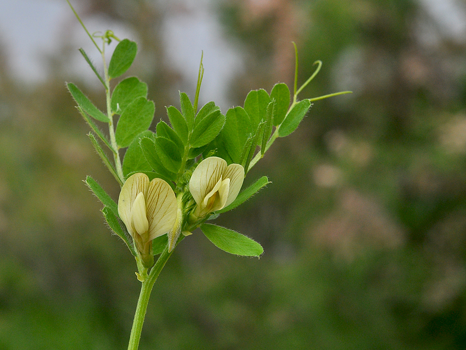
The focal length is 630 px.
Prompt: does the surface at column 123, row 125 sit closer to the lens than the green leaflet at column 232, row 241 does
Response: No

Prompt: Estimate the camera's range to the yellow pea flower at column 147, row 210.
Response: 15.8 centimetres

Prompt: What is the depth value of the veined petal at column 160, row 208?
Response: 15.6 centimetres

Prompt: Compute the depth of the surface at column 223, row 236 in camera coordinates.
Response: 17.9 centimetres

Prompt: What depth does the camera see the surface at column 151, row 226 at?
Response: 15.9 centimetres

